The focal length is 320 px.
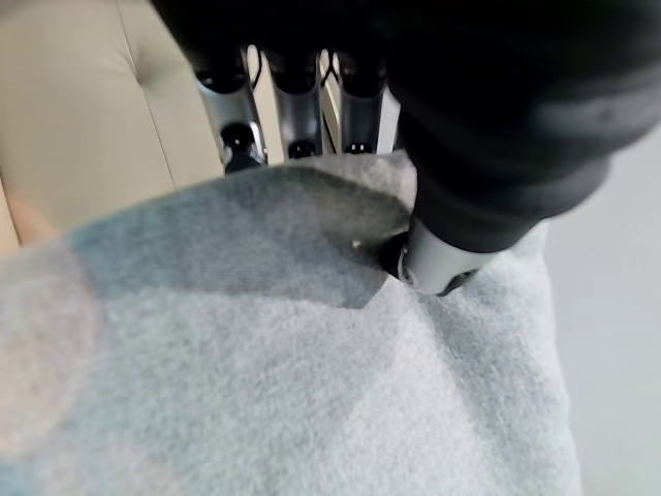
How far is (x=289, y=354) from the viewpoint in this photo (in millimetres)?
115

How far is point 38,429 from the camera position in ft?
0.287

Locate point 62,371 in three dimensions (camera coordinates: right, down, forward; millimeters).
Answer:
(-81, 31, 95)

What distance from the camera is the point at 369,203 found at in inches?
5.15

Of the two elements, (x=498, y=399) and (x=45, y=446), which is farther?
(x=498, y=399)

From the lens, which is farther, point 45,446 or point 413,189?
point 413,189

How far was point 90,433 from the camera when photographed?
0.298 ft

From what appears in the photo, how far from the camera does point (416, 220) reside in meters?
0.088

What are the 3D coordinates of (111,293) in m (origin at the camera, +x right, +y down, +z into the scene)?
(-0.074, 0.009, 0.106)

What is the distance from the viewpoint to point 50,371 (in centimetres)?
9.4

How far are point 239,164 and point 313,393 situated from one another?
90mm

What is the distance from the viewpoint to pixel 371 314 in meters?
0.129

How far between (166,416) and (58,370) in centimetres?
3.4

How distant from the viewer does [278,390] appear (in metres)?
0.110

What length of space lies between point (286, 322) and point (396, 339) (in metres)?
0.044

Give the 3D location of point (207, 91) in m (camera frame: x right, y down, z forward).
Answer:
(-0.043, -0.057, 0.106)

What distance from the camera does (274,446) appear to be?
10.4 cm

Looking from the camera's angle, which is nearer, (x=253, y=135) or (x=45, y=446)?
(x=45, y=446)

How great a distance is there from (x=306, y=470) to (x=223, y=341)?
0.050m

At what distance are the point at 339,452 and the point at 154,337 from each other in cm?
7.2

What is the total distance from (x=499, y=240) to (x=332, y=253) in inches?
2.50
